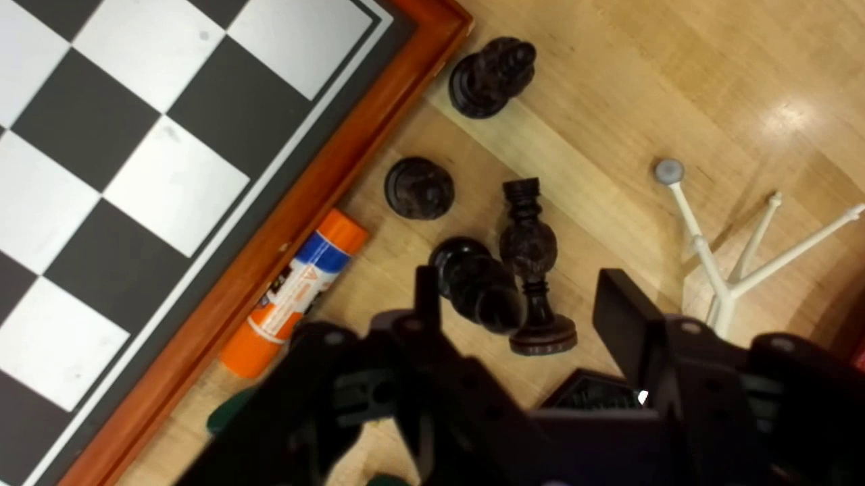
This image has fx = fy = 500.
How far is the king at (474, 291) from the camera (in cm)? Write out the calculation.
Real span ≈ 2.5 cm
Opposite edges: (456, 311), (501, 262)
Span in the image = √((501 - 456)² + (311 - 262)²) = 67 px
Depth = focal length · real span / span in the image = 500 · 2.5 / 67 = 18.7 cm
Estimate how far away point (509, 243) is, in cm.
21.9
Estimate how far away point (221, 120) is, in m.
0.195
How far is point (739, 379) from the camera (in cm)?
9.8
